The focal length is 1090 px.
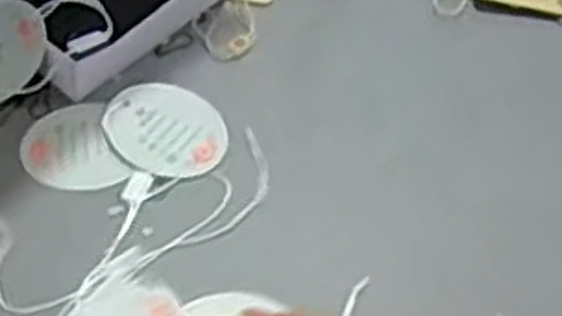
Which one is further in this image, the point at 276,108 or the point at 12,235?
the point at 276,108

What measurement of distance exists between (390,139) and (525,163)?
2.50 inches

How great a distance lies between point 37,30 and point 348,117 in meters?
0.15

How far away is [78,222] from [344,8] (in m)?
0.19

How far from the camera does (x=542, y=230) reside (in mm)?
490

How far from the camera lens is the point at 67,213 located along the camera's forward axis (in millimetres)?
468

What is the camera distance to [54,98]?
0.51 metres

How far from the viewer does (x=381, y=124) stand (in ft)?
1.72

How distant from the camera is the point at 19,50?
1.646 feet

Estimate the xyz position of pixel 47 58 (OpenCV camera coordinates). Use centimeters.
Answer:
(-10.8, -4.6, 50.0)

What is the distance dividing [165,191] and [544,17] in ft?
0.73

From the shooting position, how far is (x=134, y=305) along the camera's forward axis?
43.6 centimetres

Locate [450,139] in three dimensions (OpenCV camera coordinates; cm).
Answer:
(8.0, -0.9, 52.3)

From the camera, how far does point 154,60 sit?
0.53m

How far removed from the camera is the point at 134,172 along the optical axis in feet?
1.59

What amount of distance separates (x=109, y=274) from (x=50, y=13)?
0.13 metres

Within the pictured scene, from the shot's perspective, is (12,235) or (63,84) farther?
(63,84)

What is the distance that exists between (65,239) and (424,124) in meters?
0.18

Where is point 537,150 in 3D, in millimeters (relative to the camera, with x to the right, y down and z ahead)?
(120, -4, 518)

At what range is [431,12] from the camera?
0.57 metres
